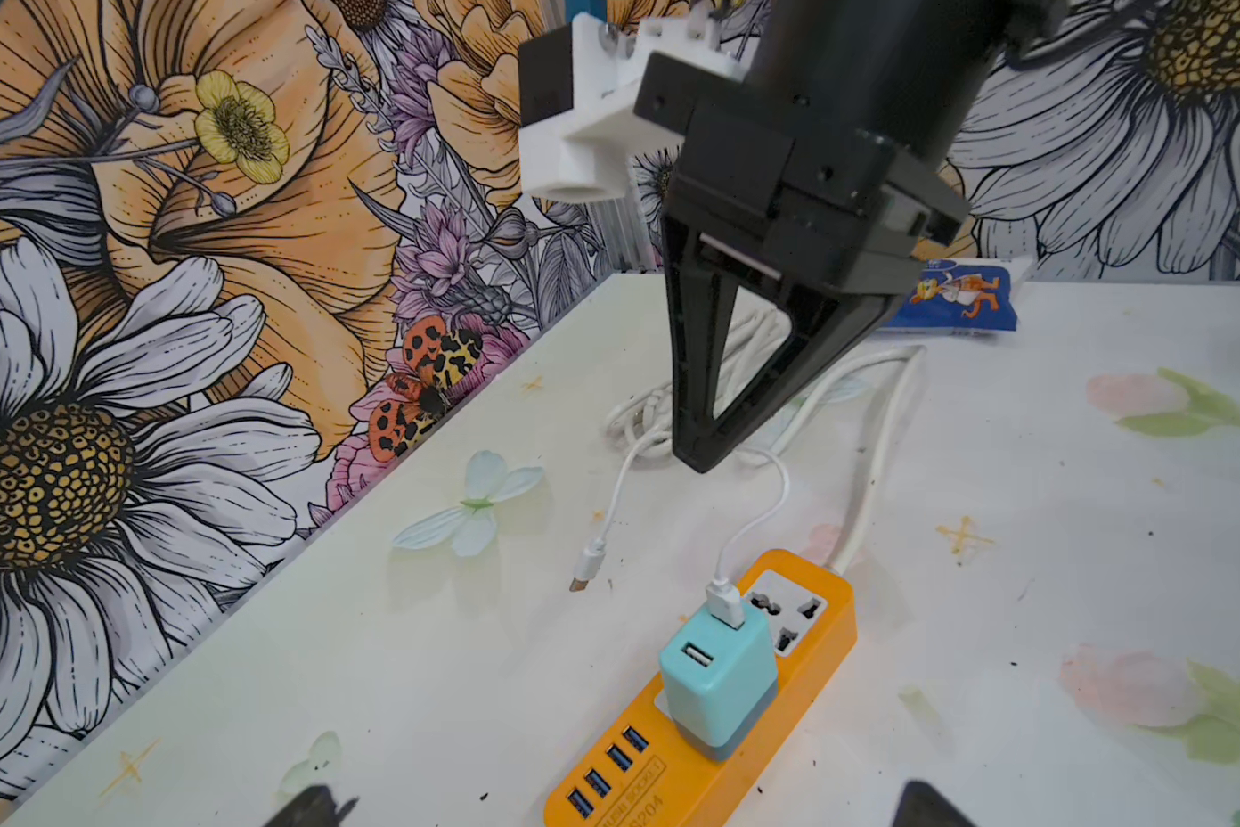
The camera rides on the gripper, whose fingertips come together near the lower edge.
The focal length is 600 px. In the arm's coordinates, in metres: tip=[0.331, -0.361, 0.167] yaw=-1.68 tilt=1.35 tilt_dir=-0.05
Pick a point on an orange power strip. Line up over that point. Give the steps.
Orange power strip: at (643, 802)
Going straight down, the gripper lands: below the picture
Error right in the picture: about -0.030 m
Error up in the picture: about 0.063 m
Picture right, in the arm's axes = (cos(yaw), sin(yaw)) = (cos(-1.68), sin(-1.68)) = (-0.109, -0.994)
Picture up, in the arm's axes = (-sin(yaw), cos(yaw)) = (0.994, -0.109)
Move = error right * picture right + error up * picture up = -0.030 * (-0.109, -0.994) + 0.063 * (0.994, -0.109) = (0.066, 0.023) m
New position = tip + move = (0.331, -0.361) + (0.066, 0.023) = (0.397, -0.338) m
Distance to move = sqrt(0.066^2 + 0.023^2) = 0.070 m
Lined up already (within 0.02 m)? 0.070 >= 0.02, so no
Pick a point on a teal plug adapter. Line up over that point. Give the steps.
Teal plug adapter: at (714, 661)
Going straight down, the gripper lands: below the picture
Error right in the picture: about 0.009 m
Error up in the picture: about 0.086 m
Picture right, in the arm's axes = (cos(yaw), sin(yaw)) = (cos(-1.68), sin(-1.68)) = (-0.109, -0.994)
Picture up, in the arm's axes = (-sin(yaw), cos(yaw)) = (0.994, -0.109)
Move = error right * picture right + error up * picture up = 0.009 * (-0.109, -0.994) + 0.086 * (0.994, -0.109) = (0.085, -0.018) m
New position = tip + move = (0.331, -0.361) + (0.085, -0.018) = (0.416, -0.379) m
Distance to move = sqrt(0.085^2 + (-0.018)^2) = 0.087 m
Lined up already (within 0.02 m)? 0.087 >= 0.02, so no
